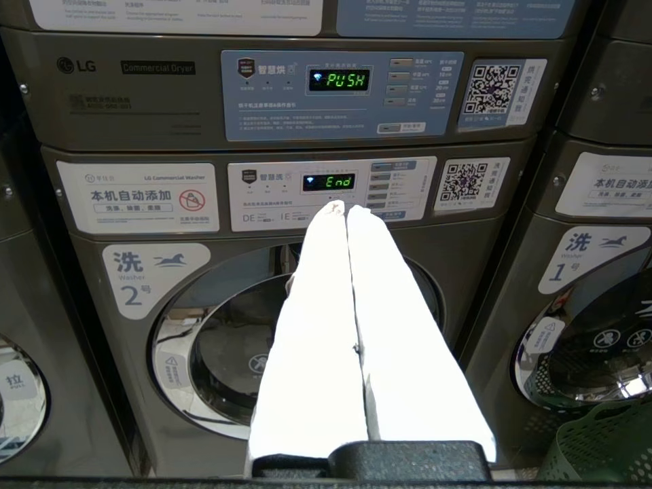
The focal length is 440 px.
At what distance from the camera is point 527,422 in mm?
1095

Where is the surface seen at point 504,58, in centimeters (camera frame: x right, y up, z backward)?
(21.4, 22.4, -54.6)

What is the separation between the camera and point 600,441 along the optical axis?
115.0 centimetres

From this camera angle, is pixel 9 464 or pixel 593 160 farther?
pixel 9 464

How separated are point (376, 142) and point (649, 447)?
1.169 m

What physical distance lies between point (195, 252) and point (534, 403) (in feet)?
2.772

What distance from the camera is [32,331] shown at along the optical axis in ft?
2.233

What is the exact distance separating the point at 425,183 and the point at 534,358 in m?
0.517

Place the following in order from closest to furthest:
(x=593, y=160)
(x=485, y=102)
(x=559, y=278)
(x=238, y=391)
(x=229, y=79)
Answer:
1. (x=229, y=79)
2. (x=485, y=102)
3. (x=593, y=160)
4. (x=559, y=278)
5. (x=238, y=391)

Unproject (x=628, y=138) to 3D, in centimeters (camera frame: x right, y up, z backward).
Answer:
(41.5, 14.5, -63.1)

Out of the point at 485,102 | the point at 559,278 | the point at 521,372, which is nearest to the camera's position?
the point at 485,102

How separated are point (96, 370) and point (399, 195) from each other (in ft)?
2.101

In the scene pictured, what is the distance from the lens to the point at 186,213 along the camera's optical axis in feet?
1.909

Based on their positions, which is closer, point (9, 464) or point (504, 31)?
point (504, 31)

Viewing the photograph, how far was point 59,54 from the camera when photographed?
440 mm

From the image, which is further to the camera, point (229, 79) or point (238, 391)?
point (238, 391)

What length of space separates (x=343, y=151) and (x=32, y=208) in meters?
0.430

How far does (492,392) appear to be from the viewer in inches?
39.57

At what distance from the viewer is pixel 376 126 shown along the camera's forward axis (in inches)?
21.90

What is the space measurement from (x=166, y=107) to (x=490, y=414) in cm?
97.3

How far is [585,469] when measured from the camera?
1.201 meters

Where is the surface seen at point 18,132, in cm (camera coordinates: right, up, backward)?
(-38.6, 14.2, -54.1)

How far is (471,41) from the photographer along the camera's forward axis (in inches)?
20.49
